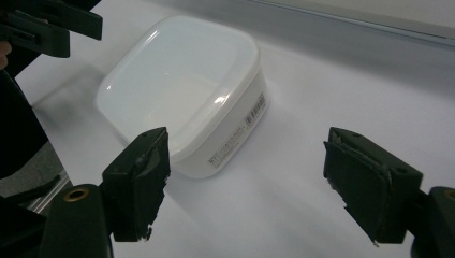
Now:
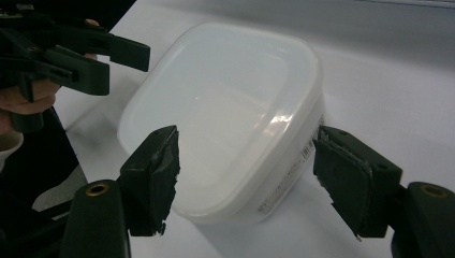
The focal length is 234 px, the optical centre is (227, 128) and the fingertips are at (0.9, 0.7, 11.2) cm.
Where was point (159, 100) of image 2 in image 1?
[133, 75]
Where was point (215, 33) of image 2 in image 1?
[182, 24]
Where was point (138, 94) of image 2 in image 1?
[115, 69]
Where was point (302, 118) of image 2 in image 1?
[241, 90]
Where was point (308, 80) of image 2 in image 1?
[247, 62]
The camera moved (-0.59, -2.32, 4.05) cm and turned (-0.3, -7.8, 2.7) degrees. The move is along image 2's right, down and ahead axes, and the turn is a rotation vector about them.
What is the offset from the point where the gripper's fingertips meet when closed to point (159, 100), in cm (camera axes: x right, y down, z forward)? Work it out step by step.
Same point in image 1: (133, 75)
Lens distortion: small
Without the rotation = (133, 75) rotated by (0.3, 7.8, -2.7) degrees = (166, 80)
Shift in y = 80 - 100 = -20 px
Pixels from centre = 80 - 128 = -48 px
Depth = (focal length * move down - pixels from centre * move ahead) / shift = (234 * (-2.32) - (-48) * 4.05) / (-20) = (-542.88 - (-194.4)) / (-20) = -348.48 / (-20) = 17.4 cm
Right of the camera = (x - centre x) * depth / focal length = (159 - 227) * 17.4 / 234 = -5.1 cm
Down from the camera = (y - centre y) * depth / focal length = (100 - 128) * 17.4 / 234 = -2.1 cm
Offset = (right, down, depth) - fingertips = (-5.1, -2.1, 17.4) - (0.9, 0.7, 11.2) = (-6.0, -2.8, 6.2) cm
Between the fingers? no
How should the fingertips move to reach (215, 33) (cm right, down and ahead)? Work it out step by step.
Same point in image 1: (182, 24)
Lens distortion: small
Without the rotation = (182, 24) rotated by (0.3, 7.8, -2.7) degrees = (210, 26)
Shift in y = 26 - 33 = -7 px, too small to triangulate
Estimated depth ≈ 16.6 cm
Right of the camera = (x - centre x) * depth / focal length = (215 - 227) * 16.6 / 234 = -0.9 cm
Down from the camera = (y - centre y) * depth / focal length = (33 - 128) * 16.6 / 234 = -6.7 cm
Offset = (right, down, depth) - fingertips = (-0.9, -6.7, 16.6) - (0.9, 0.7, 11.2) = (-1.8, -7.4, 5.4) cm
Between the fingers? no
